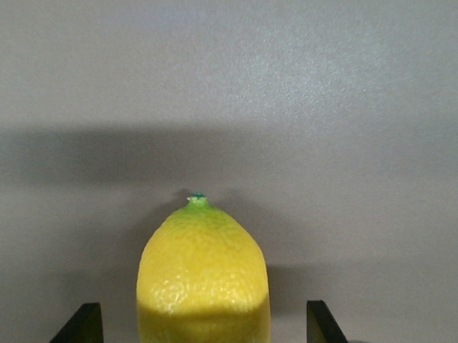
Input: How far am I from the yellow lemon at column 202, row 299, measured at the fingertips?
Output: About 4.0 centimeters straight-line.
